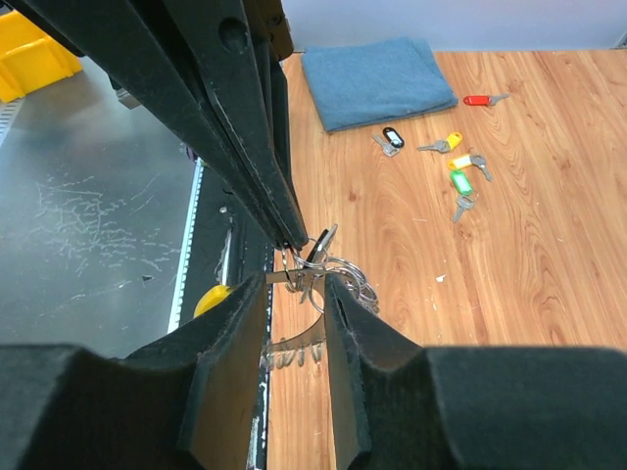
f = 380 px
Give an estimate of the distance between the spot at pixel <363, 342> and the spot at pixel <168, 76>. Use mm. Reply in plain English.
The segment joining the spot at pixel <363, 342> and the spot at pixel <168, 76> has a length of 89 mm.
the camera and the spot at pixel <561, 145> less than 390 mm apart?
no
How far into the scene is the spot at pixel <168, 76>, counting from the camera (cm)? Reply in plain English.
From the viewpoint of this photo, the spot at pixel <168, 76> is 10.8 cm away.
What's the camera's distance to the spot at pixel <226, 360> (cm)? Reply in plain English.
The spot at pixel <226, 360> appears at a camera distance of 7.6 cm.
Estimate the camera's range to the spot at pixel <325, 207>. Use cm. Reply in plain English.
The estimated depth of the spot at pixel <325, 207> from the camera is 57.3 cm.
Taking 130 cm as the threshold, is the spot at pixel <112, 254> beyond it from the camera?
no
